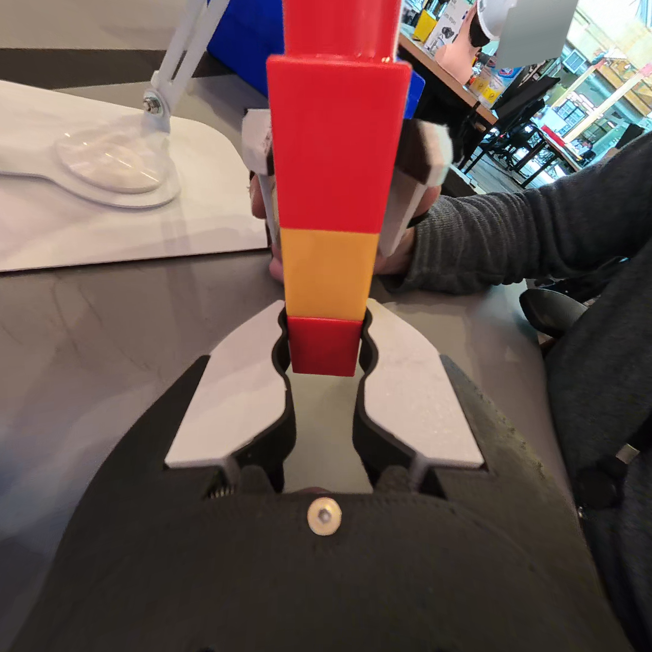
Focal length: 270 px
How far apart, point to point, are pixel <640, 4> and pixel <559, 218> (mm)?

The distance is about 7630 millimeters.

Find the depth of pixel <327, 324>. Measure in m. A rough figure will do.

Maybe 0.11 meters.

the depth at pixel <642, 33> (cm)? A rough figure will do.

429 centimeters or so.

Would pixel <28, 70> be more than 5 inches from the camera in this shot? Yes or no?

yes

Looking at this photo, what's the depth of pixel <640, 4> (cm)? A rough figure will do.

About 418 centimeters from the camera.

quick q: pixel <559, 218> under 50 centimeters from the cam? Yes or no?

yes

